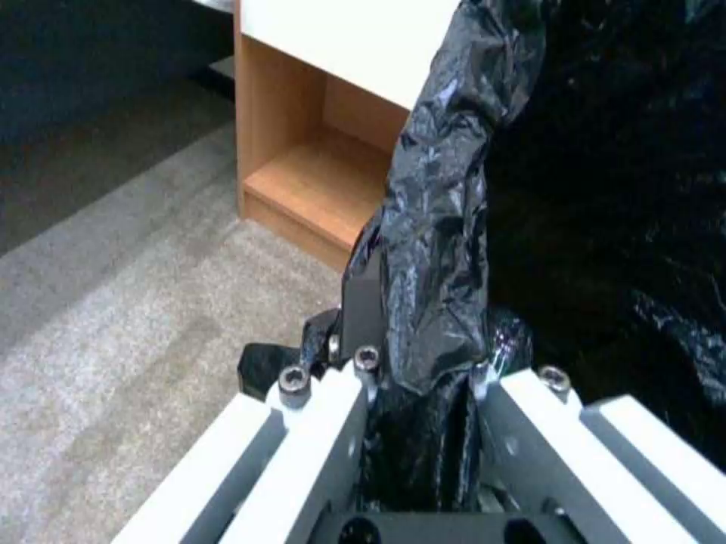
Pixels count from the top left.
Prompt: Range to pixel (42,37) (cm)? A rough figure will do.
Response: 45

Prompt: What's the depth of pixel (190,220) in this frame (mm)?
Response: 708

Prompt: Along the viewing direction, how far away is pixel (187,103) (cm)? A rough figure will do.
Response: 98

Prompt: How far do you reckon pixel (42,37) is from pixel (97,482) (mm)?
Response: 411

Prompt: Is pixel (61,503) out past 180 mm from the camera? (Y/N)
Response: Y

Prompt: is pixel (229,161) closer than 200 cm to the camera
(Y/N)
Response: Y

